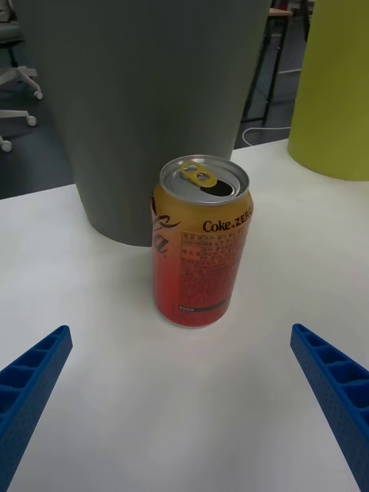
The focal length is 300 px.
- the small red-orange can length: 13.6 cm
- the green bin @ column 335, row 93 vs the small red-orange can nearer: the small red-orange can
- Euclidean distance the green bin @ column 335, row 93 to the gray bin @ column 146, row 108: 28.1 cm
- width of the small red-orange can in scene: 6.2 cm
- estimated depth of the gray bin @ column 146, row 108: 21.2 cm
